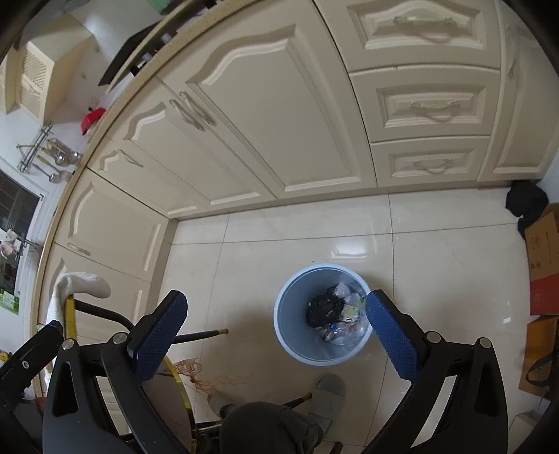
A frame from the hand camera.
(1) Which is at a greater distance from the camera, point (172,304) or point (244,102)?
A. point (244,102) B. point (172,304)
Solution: A.
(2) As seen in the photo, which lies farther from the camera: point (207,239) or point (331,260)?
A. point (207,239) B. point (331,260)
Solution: A.
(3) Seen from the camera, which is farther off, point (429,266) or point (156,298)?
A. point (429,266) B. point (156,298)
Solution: B.
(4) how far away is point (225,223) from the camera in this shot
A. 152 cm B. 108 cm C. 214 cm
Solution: B.
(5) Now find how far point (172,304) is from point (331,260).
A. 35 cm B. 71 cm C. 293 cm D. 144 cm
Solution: B.
